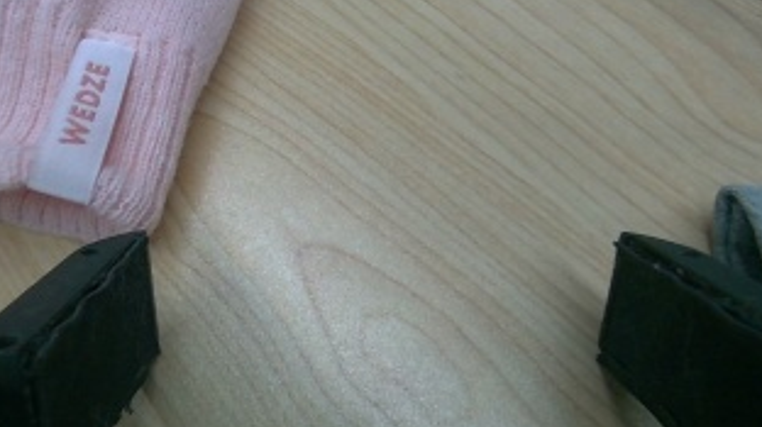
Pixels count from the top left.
lens-to-small white label @ (72, 152) distance ... 95 millimetres
true width of the small white label @ (72, 152) ... 10 millimetres
